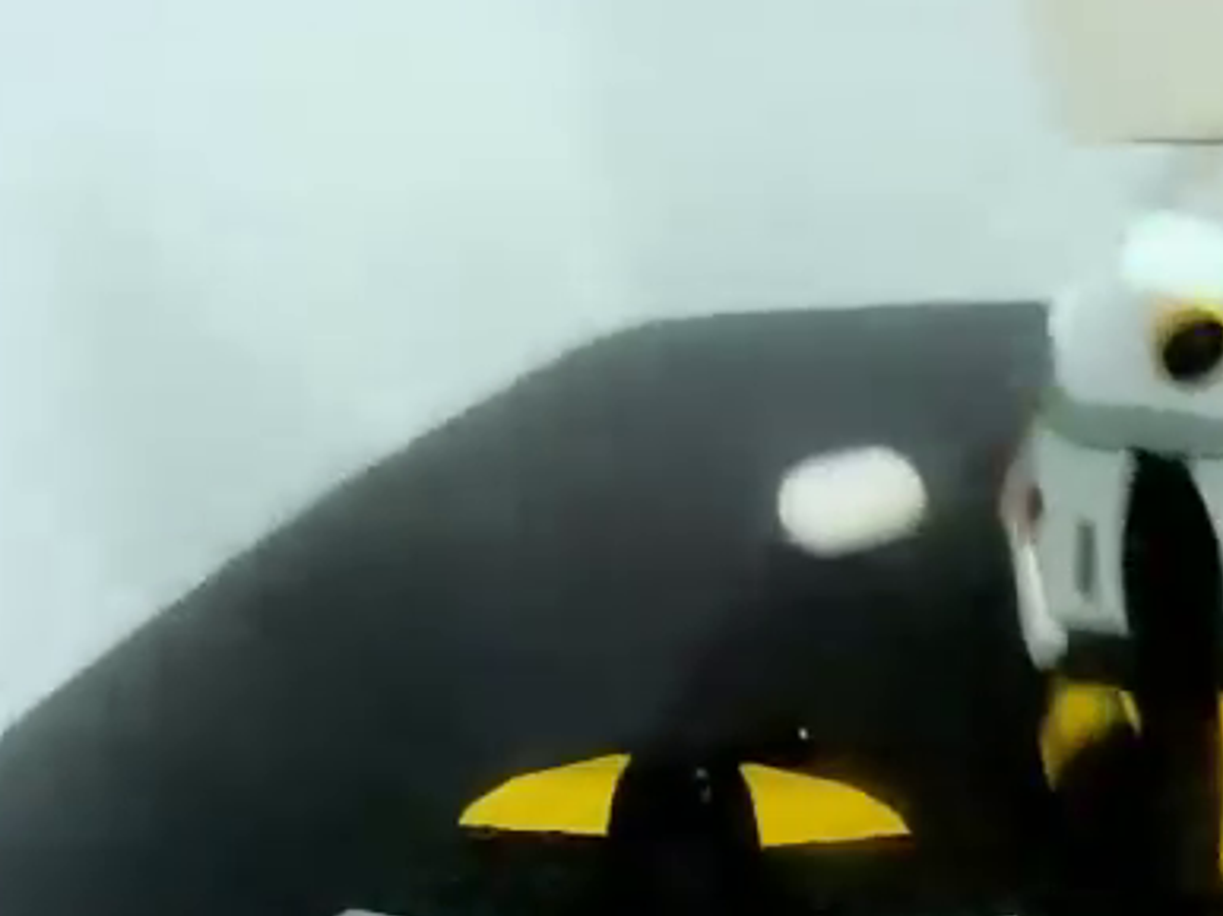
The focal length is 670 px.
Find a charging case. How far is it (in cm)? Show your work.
Pixel: (853, 499)
Edge pixels: (777, 516), (923, 486)
Size in the image = √((923 - 777)² + (516 - 486)²) = 149 px
Actual size ≈ 6.4 cm
Distance = focal length · actual size / size in the image = 670 · 6.4 / 149 = 28.8 cm
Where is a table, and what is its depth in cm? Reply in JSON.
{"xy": [441, 629], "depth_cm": 28.5}
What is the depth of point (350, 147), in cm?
48.4
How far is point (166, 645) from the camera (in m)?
0.32
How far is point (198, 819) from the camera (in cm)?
18.6
